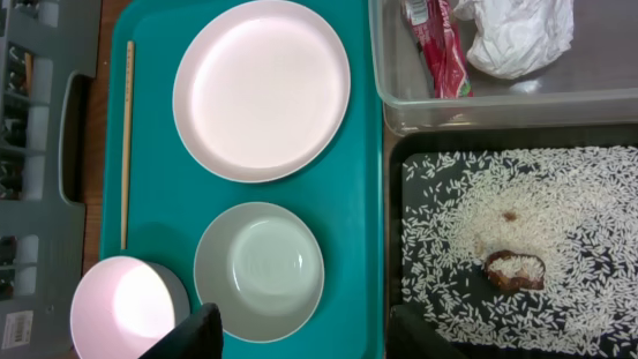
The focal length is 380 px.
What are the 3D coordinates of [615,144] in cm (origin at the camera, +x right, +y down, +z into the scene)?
(24.0, -2.8, 31.2)

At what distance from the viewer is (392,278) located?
13.20 inches

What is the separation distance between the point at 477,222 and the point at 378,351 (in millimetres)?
141

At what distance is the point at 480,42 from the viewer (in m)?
0.302

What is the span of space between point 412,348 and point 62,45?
19.17 inches

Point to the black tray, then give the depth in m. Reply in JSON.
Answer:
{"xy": [395, 212], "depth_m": 0.343}

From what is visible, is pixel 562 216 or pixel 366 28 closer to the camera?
pixel 562 216

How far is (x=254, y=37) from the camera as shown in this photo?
395 millimetres

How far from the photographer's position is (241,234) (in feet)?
1.202

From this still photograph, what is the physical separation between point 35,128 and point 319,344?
1.190ft

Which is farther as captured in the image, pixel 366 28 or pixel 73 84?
pixel 73 84

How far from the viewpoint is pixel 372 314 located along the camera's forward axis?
13.34 inches

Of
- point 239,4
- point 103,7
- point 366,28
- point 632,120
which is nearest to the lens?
point 632,120

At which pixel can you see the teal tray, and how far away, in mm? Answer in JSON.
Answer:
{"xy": [366, 212], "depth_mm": 351}

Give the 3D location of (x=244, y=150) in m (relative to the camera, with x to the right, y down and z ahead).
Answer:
(-0.077, -0.029, 0.381)

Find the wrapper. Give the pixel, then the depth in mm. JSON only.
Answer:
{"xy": [434, 45], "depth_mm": 339}

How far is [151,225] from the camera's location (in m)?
0.400

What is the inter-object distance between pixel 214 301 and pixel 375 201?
178 mm

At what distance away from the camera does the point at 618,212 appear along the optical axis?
306 mm

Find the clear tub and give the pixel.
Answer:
(629, 103)

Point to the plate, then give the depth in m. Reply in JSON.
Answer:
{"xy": [262, 88], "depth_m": 0.387}

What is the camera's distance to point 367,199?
35.2 cm

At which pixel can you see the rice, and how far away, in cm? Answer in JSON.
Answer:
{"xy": [561, 201], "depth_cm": 31.6}
